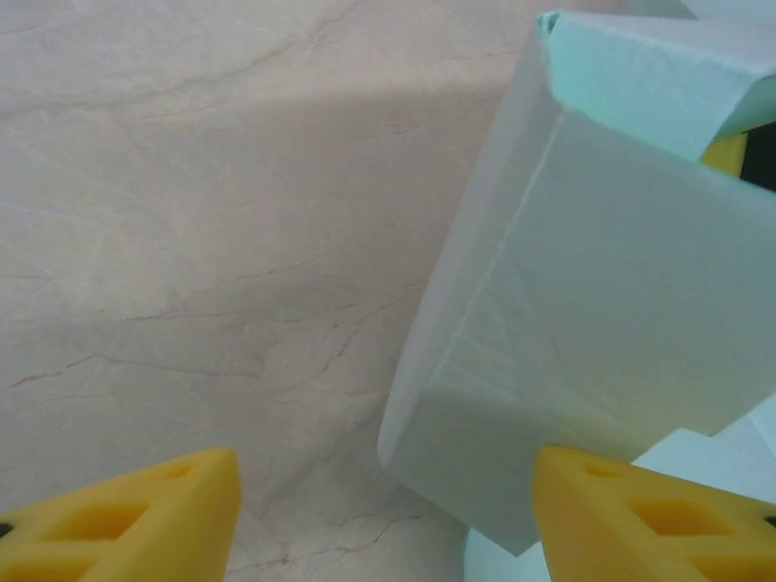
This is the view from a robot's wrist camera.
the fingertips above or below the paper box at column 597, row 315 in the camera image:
below
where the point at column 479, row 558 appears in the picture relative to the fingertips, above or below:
below
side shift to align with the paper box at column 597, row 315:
3.3 centimeters right
